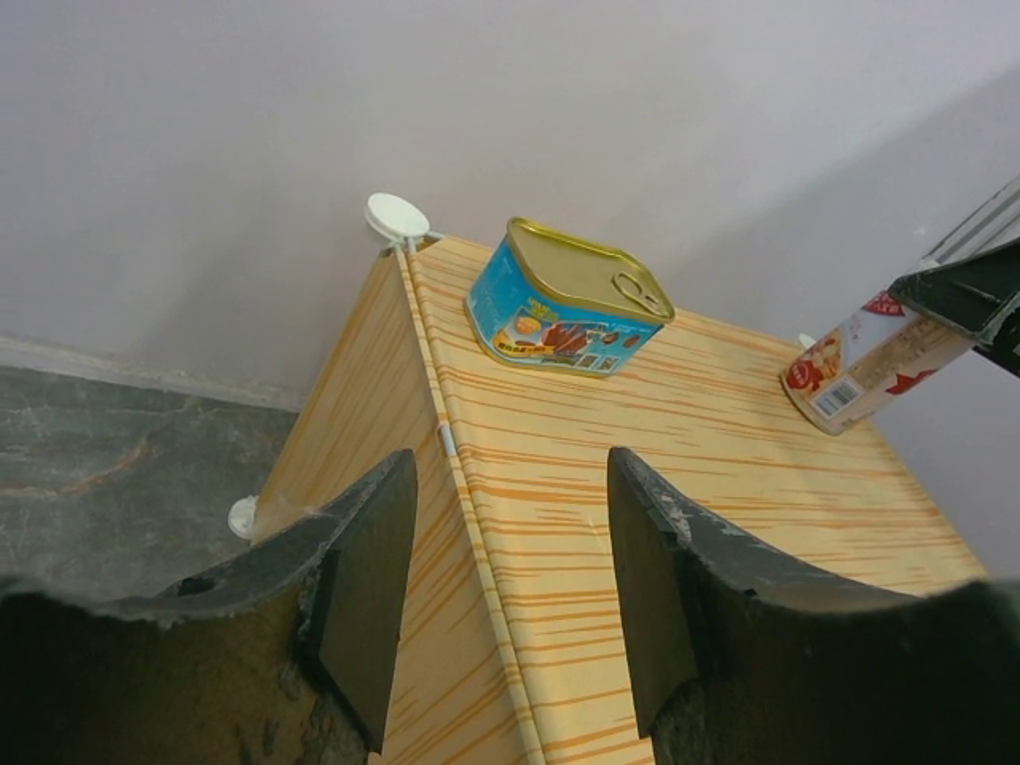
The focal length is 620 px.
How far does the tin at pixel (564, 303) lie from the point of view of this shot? 11.0 inches
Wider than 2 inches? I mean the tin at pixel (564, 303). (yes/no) yes
